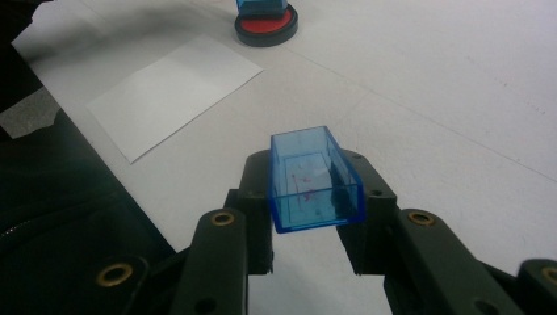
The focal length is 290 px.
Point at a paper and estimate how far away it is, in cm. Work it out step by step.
Position in the image: (175, 88)
Edge pixels: (109, 133), (229, 50)
Size in the image = sqrt((229 - 109)**2 + (133 - 50)**2) = 146 px
Real size ~ 14.4 cm
Distance = focal length * real size / size in the image = 290 * 14.4 / 146 = 28.6 cm
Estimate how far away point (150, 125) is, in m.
0.254
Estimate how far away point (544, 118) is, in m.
0.211
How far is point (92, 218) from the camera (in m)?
0.217
